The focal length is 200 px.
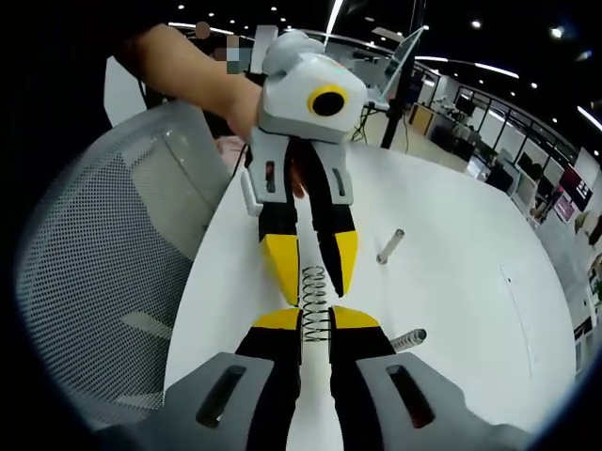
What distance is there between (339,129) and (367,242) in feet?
0.59

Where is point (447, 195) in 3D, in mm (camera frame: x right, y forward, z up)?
(373, 443, 71)

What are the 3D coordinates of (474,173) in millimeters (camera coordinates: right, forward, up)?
(3619, 3149, 1066)

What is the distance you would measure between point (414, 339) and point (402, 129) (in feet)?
15.41

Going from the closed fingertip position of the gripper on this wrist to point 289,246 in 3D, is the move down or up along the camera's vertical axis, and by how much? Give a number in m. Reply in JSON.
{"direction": "up", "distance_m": 0.046}

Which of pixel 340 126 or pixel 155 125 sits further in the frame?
pixel 155 125

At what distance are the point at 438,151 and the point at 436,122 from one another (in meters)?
0.91

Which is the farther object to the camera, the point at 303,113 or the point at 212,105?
the point at 212,105

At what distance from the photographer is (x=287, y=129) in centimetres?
13.9

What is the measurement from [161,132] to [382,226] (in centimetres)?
35.8

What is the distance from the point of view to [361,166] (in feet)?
1.49

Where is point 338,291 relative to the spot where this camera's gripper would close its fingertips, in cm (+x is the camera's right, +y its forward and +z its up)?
(1.7, 1.4, 1.0)

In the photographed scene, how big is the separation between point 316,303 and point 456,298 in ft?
0.80

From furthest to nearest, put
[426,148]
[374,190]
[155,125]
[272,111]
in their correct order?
[426,148] > [374,190] > [155,125] > [272,111]

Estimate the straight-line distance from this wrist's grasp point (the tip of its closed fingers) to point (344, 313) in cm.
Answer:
3.4

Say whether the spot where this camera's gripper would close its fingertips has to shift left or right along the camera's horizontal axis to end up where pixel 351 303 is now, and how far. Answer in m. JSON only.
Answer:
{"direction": "right", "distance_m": 0.043}

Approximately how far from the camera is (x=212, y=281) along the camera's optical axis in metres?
0.20

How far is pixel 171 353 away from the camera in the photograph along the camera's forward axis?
12.8 cm

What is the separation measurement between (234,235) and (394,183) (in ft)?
1.17

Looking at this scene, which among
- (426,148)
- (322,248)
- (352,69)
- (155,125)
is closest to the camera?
(322,248)

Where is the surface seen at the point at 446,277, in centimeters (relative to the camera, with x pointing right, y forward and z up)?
(21.4, 24.9, -8.7)

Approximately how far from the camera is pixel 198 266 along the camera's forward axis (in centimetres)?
20.8

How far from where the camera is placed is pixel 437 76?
11.871 feet

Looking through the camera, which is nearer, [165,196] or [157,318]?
[157,318]

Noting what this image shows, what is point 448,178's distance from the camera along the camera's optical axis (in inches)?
20.78

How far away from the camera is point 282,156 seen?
143 millimetres

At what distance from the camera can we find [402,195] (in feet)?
1.28
